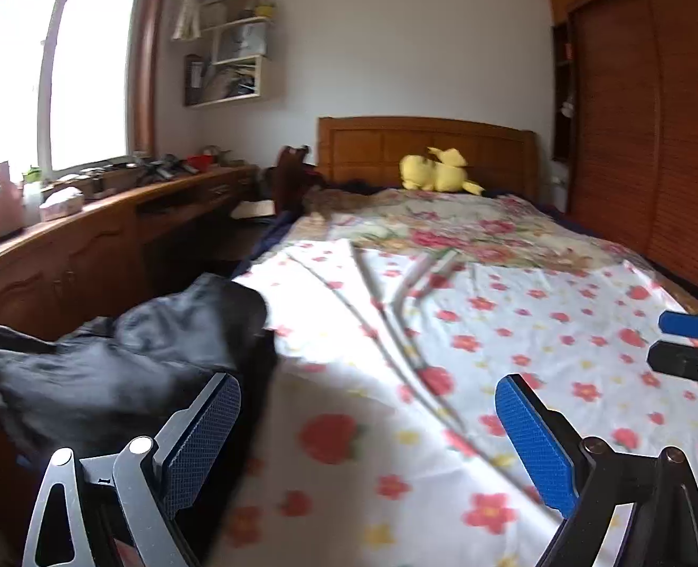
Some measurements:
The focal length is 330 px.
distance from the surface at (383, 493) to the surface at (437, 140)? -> About 199.5 centimeters.
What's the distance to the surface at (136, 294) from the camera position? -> About 98.3 centimeters.
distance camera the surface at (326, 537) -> About 26.0 centimeters.
